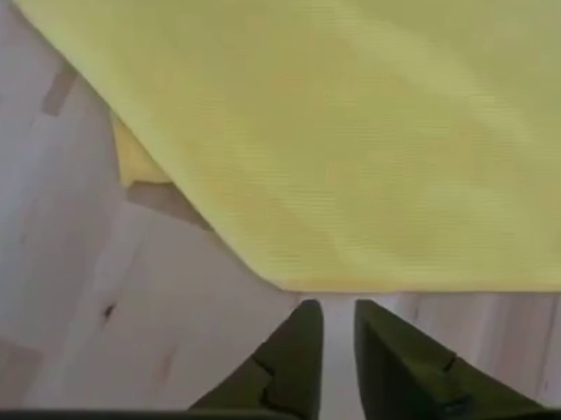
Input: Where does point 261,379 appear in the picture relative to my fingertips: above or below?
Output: Below.
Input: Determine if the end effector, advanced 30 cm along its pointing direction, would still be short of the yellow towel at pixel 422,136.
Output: No.
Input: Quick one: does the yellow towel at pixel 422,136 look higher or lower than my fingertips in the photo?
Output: Higher.
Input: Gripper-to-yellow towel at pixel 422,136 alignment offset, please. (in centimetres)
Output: right 5; up 2
